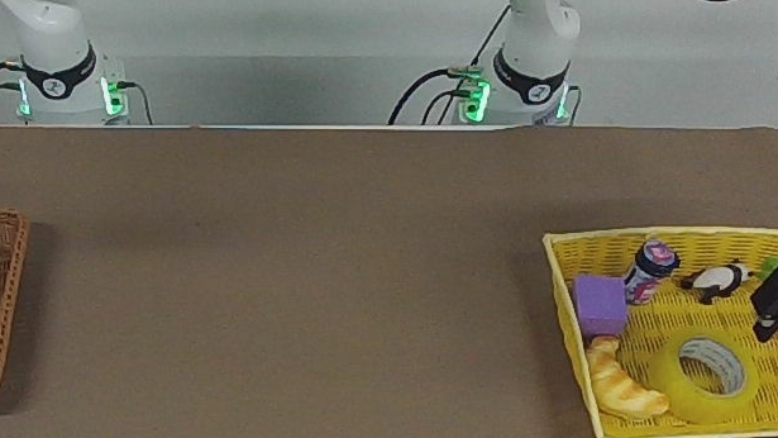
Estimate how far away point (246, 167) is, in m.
1.201
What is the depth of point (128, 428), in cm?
94.1
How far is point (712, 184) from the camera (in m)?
1.182
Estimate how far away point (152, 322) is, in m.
1.029
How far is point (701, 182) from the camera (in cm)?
118.2
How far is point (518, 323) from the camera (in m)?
1.037
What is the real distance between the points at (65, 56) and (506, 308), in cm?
79.3
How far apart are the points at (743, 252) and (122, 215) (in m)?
0.871
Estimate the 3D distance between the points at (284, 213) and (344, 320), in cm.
20.0
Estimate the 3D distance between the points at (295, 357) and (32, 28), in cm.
67.2
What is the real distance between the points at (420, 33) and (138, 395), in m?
1.267
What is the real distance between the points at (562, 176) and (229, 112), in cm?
107.4
